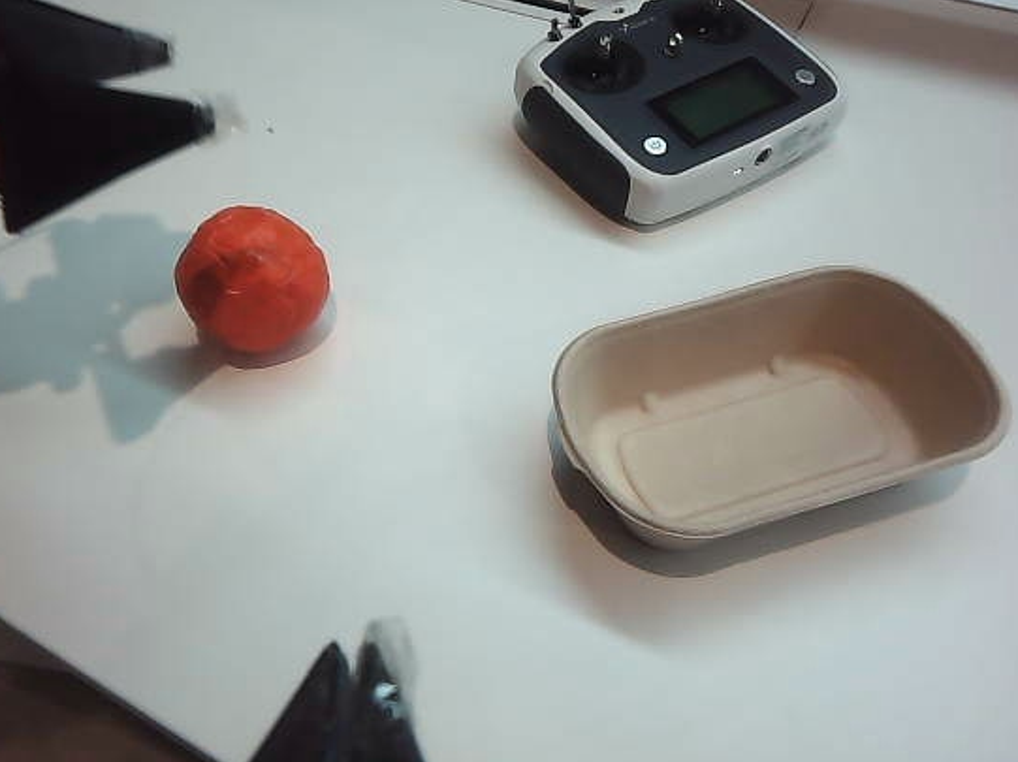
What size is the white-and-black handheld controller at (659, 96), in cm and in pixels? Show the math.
True span ~ 16.7 cm
Opposite edges: (556, 19), (764, 174)
Span in the image = sqrt((764 - 556)**2 + (174 - 19)**2) = 259 px
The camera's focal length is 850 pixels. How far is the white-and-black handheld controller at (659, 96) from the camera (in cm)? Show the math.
Depth = focal length * true span / span in the image = 850 * 16.7 / 259 = 54.8 cm
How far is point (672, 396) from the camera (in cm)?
42.6
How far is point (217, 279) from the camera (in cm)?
42.1
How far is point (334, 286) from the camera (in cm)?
49.3
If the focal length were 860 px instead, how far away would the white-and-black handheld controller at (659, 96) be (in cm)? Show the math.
Depth = focal length * true span / span in the image = 860 * 16.7 / 259 = 55.5 cm
